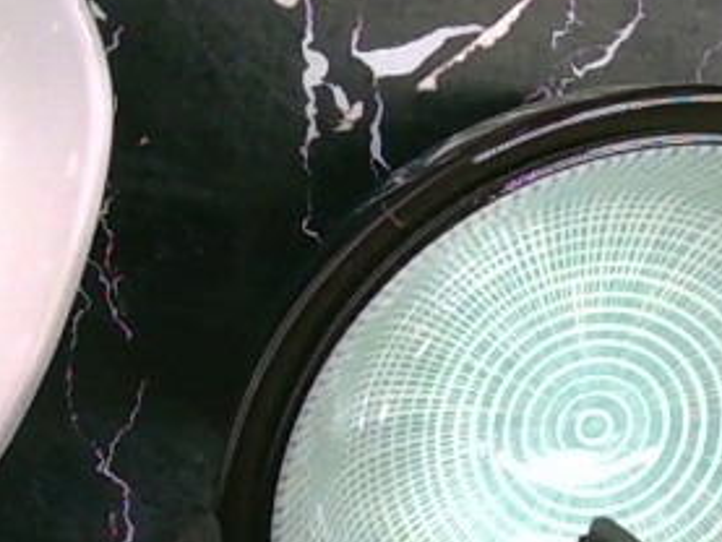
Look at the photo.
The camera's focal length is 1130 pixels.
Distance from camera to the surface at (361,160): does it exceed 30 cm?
Nope.
